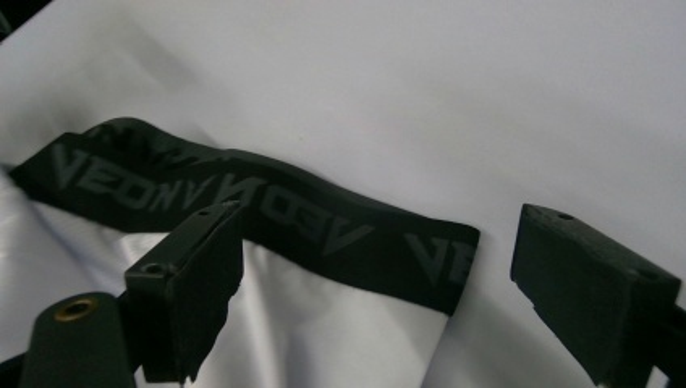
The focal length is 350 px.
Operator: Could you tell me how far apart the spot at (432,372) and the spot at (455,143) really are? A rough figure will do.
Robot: Approximately 100 millimeters.
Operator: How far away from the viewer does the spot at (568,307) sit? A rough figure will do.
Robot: Approximately 75 millimeters.
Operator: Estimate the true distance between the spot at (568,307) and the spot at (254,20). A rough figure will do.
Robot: Approximately 263 millimeters.
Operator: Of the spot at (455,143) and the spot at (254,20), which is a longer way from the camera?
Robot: The spot at (254,20).
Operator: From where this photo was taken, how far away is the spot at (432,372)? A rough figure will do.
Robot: Approximately 132 millimeters.
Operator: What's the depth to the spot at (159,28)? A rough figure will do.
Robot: Approximately 299 millimeters.
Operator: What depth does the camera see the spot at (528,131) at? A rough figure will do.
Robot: Approximately 157 millimeters.
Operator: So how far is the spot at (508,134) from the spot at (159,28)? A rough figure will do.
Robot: Approximately 295 millimeters.
